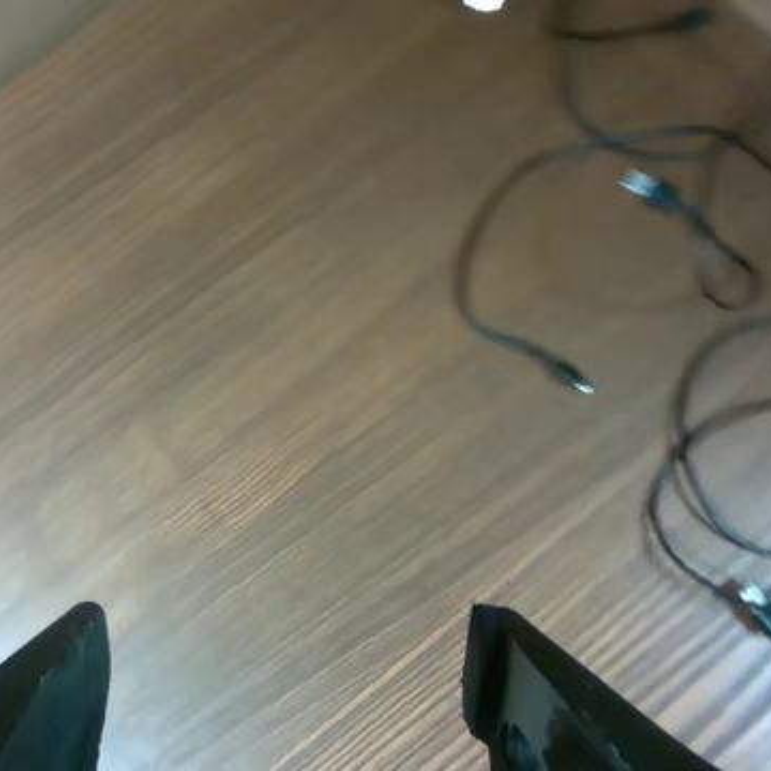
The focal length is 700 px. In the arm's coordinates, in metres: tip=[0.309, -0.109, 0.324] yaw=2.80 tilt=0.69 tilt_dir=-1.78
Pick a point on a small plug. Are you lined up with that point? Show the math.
Small plug: pixel (577, 386)
Going straight down, the gripper lands at: (359, 581)
Offset right in the image ~ 0.137 m
Offset up in the image ~ 0.118 m
Image right, in the arm's axes = (cos(yaw), sin(yaw)) = (cos(2.80), sin(2.80)) = (-0.942, 0.335)
Image up, in the arm's axes = (-sin(yaw), cos(yaw)) = (-0.335, -0.942)
Move = offset right * image right + offset up * image up = 0.137 * (-0.942, 0.335) + 0.118 * (-0.335, -0.942) = (-0.169, -0.065) m
Goal = tip + move = (0.309, -0.109) + (-0.169, -0.065) = (0.140, -0.174) m
Distance to move = sqrt((-0.169)**2 + (-0.065)**2) = 0.181 m
Lined up (within 0.02 m)? 0.181 >= 0.02, so no
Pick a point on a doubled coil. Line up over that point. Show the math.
Doubled coil: pixel (682, 444)
Going straight down, the gripper lands at: (359, 581)
Offset right in the image ~ 0.195 m
Offset up in the image ~ 0.080 m
Image right, in the arm's axes = (cos(yaw), sin(yaw)) = (cos(2.80), sin(2.80)) = (-0.942, 0.335)
Image up, in the arm's axes = (-sin(yaw), cos(yaw)) = (-0.335, -0.942)
Move = offset right * image right + offset up * image up = 0.195 * (-0.942, 0.335) + 0.080 * (-0.335, -0.942) = (-0.210, -0.010) m
Goal = tip + move = (0.309, -0.109) + (-0.210, -0.010) = (0.099, -0.119) m
Distance to move = sqrt((-0.210)**2 + (-0.010)**2) = 0.210 m
Lined up before moving (within 0.02 m)? 0.210 >= 0.02, so no
